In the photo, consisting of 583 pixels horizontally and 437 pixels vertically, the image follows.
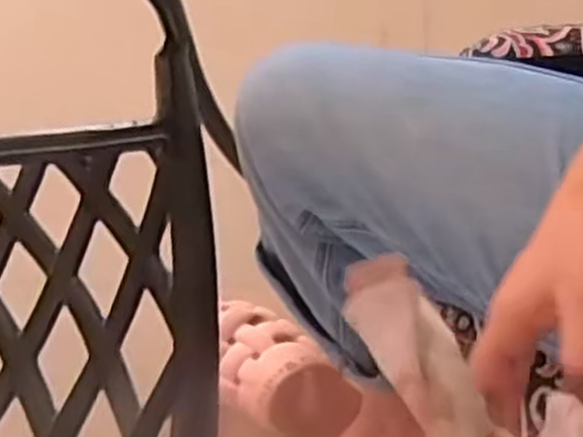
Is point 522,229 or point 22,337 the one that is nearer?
point 522,229

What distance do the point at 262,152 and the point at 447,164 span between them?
14.7 cm

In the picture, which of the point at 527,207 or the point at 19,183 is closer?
the point at 527,207

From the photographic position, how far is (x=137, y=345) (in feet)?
1.792

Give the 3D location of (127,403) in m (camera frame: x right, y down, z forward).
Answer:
(-0.103, 0.116, 0.537)

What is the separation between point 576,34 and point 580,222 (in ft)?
0.968

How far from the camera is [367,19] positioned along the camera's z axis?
3.809 ft

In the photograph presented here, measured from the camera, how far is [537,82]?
52.6 centimetres

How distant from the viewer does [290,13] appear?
1200mm

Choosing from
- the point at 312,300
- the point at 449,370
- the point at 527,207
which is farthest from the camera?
the point at 312,300

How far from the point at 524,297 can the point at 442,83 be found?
8.73 inches

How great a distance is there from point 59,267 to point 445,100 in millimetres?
292

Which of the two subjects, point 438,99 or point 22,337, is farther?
point 22,337

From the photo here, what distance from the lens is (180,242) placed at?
560mm

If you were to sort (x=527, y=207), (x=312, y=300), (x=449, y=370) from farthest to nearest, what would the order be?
(x=312, y=300) → (x=527, y=207) → (x=449, y=370)

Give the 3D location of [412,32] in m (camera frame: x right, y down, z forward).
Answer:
(0.182, -0.280, 1.156)

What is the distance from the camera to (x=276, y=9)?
1204mm

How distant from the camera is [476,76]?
1.755 feet

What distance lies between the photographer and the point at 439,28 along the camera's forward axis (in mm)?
1143

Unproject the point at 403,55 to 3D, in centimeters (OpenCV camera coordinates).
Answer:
(8.1, -11.7, 55.8)

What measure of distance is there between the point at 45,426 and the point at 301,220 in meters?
0.216

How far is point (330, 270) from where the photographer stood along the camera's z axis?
25.24 inches

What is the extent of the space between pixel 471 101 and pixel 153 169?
22.8 cm
